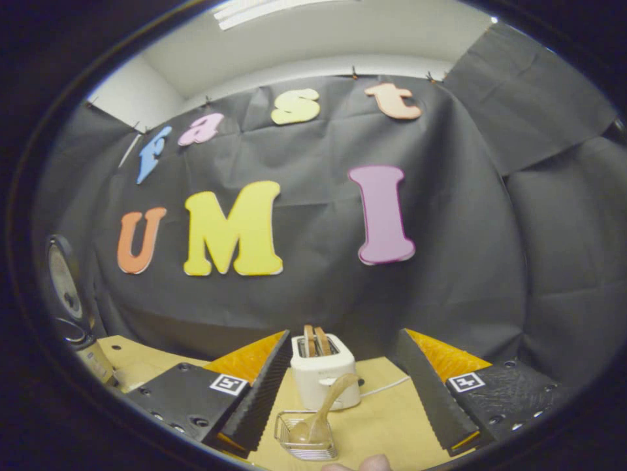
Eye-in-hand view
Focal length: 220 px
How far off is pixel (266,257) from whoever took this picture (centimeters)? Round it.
56 centimeters.
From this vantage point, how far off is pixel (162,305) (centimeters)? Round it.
57 centimeters.
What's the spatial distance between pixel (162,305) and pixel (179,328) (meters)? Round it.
0.11 meters.
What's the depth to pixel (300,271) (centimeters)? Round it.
54 centimeters.
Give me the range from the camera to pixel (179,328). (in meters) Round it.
0.54 meters.
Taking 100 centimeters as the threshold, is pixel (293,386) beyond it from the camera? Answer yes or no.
No.
